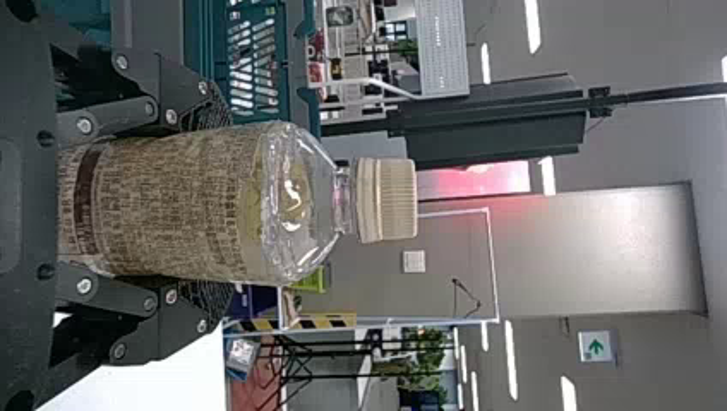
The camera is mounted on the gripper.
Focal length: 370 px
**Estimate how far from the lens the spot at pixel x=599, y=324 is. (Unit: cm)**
I'd say 275.8 cm.

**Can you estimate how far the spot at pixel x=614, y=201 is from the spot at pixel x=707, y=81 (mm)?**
Just about 718 mm.

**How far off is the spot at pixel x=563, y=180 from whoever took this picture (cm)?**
335.5 cm or so.

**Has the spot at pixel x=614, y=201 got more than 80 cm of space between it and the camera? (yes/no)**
yes

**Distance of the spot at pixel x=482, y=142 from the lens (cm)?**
148.9 cm from the camera.

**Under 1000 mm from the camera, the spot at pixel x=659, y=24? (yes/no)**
no

